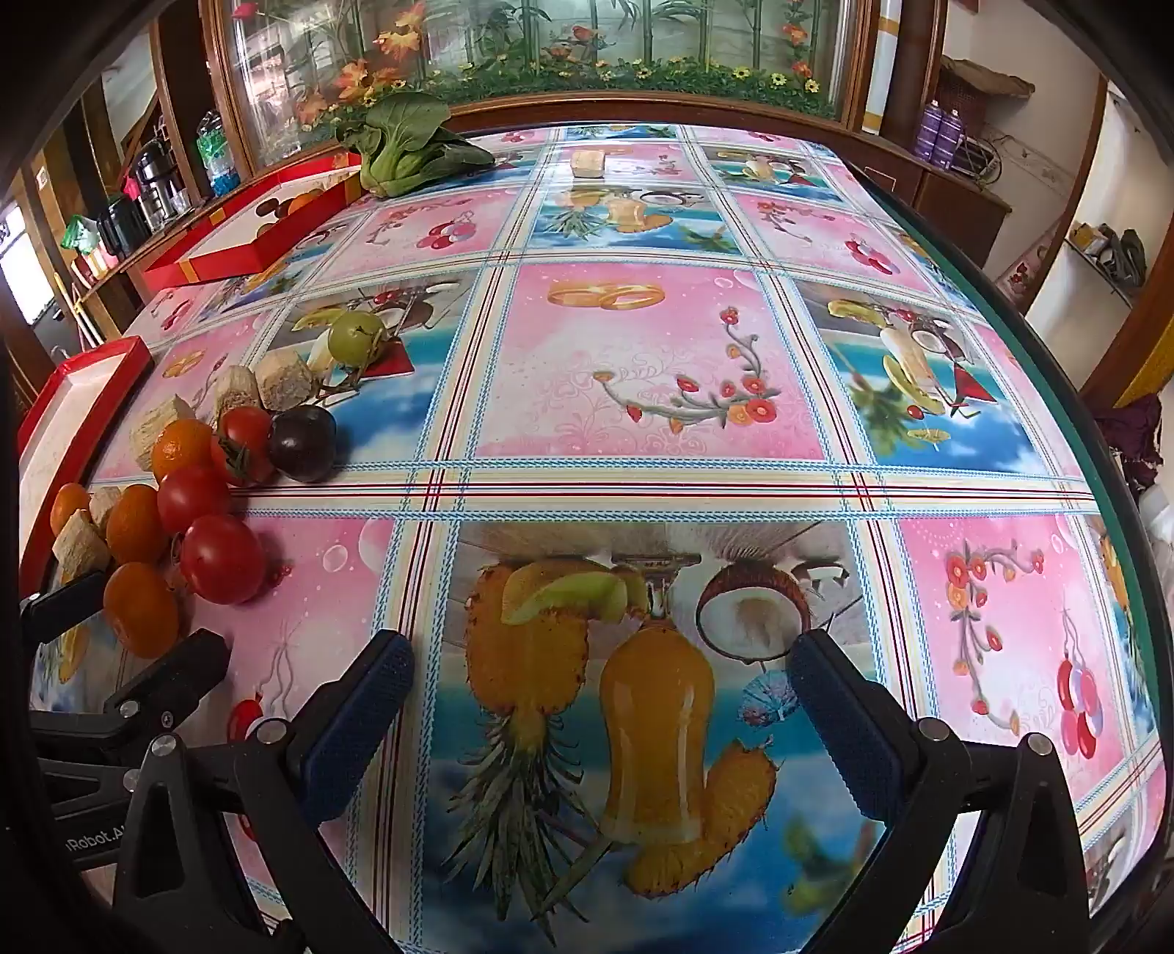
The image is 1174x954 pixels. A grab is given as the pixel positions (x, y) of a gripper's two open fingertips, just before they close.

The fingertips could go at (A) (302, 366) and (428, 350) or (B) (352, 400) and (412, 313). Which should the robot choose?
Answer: B

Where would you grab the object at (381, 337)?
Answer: [[345, 398], [386, 314]]

